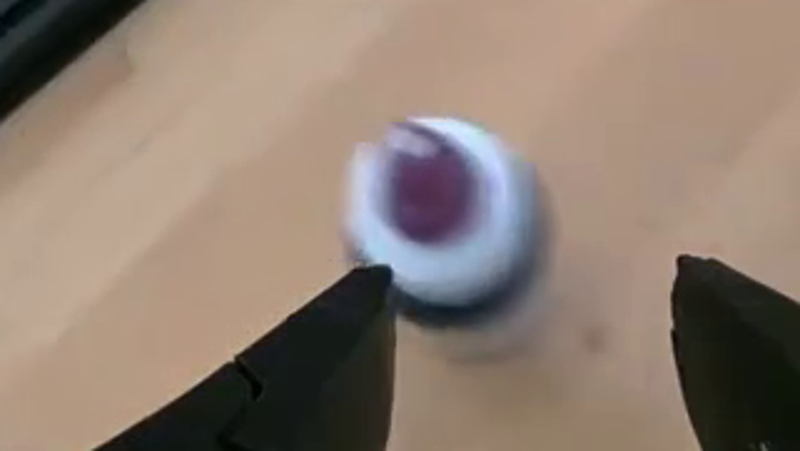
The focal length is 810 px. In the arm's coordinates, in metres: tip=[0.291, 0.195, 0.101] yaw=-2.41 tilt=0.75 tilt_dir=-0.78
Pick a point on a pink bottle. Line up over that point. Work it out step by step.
Pink bottle: pixel (444, 213)
Spot straight below the gripper: (519, 377)
Gap right in the image ≈ -0.013 m
Gap up in the image ≈ 0.017 m
Image right, in the arm's axes = (cos(yaw), sin(yaw)) = (cos(-2.41), sin(-2.41)) = (-0.744, -0.668)
Image up, in the arm's axes = (-sin(yaw), cos(yaw)) = (0.668, -0.744)
Move = gap right · image right + gap up · image up = -0.013 · (-0.744, -0.668) + 0.017 · (0.668, -0.744) = (0.021, -0.004) m
New position = tip + move = (0.291, 0.195) + (0.021, -0.004) = (0.312, 0.191) m
Distance to move = √(0.021² + (-0.004)²) = 0.021 m
Already lined up (within 0.02 m)? 0.021 ≥ 0.02, so no
